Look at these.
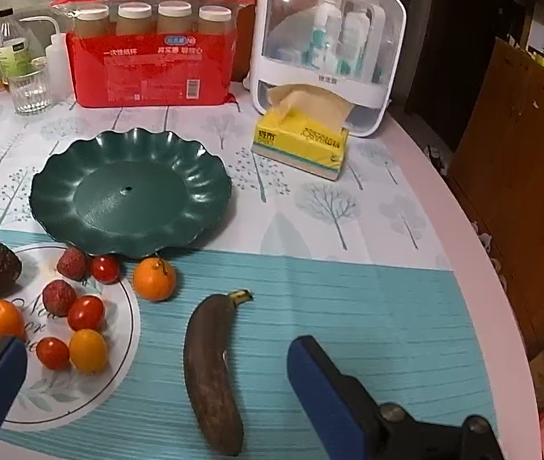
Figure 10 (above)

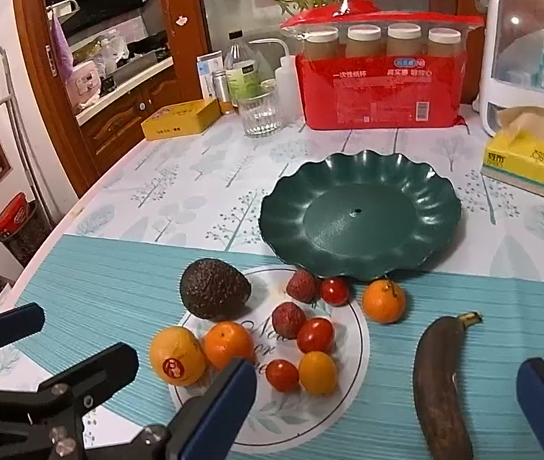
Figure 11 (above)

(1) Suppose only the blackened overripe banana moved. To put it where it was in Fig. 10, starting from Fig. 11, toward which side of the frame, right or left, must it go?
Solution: left
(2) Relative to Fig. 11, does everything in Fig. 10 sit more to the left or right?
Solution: left
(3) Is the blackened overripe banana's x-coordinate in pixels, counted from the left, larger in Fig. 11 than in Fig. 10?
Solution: yes
